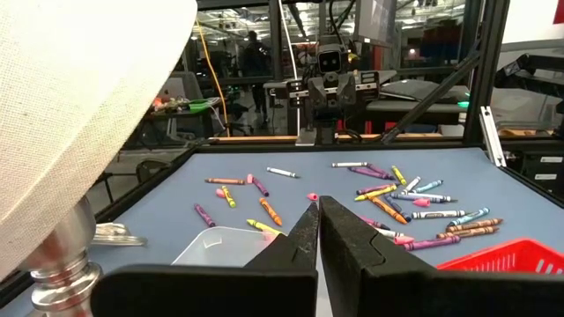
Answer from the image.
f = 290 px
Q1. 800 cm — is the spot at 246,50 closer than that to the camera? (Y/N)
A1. Y

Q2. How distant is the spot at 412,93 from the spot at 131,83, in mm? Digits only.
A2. 1127

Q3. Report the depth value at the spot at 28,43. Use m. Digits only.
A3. 0.089

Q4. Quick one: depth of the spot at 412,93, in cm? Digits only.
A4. 106.8

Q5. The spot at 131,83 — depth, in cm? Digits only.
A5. 10.5

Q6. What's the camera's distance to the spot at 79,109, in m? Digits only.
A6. 0.097

